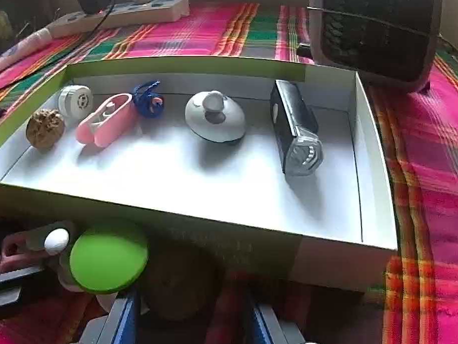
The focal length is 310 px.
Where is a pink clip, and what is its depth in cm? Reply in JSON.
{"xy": [116, 114], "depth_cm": 20.1}
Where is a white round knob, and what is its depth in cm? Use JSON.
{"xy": [58, 239], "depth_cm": 12.3}
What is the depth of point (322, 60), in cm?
22.8
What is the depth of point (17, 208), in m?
0.155
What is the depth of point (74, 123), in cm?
23.1
